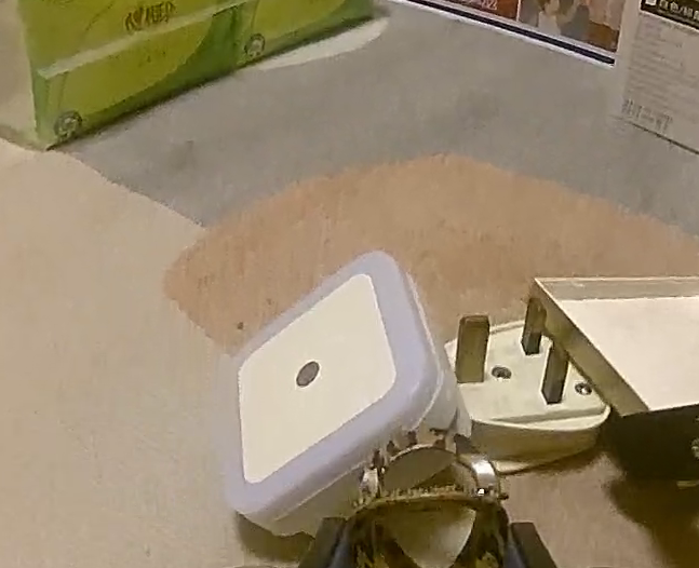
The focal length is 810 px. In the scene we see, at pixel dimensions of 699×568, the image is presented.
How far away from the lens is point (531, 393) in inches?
8.85

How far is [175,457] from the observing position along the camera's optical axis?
0.753ft

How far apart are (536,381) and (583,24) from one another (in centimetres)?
33.6

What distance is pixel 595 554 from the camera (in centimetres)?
20.1

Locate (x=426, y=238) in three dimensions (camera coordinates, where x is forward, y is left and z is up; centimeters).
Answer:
(32.0, -3.0, 1.8)

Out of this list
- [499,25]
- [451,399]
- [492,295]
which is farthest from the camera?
[499,25]

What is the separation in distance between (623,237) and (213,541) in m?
0.21

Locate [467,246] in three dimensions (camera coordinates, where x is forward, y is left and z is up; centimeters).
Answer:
(31.6, -4.6, 1.5)

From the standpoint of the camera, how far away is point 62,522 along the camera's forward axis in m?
0.21

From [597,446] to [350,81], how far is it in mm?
277

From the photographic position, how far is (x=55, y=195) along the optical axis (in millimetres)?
348

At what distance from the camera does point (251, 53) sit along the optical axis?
45.6cm

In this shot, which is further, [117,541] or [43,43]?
[43,43]

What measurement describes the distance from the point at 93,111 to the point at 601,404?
0.941 ft

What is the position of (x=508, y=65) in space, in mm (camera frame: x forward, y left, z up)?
(470, -94, 133)

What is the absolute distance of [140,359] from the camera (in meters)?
0.26

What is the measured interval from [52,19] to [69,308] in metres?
0.15

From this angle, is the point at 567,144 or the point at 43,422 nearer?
the point at 43,422

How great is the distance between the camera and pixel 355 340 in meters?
0.20

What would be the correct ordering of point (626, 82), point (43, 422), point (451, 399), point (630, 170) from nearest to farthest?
point (451, 399), point (43, 422), point (630, 170), point (626, 82)

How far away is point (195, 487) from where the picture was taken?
0.22 metres

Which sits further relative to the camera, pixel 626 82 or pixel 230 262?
pixel 626 82

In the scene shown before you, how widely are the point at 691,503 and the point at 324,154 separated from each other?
0.23 meters
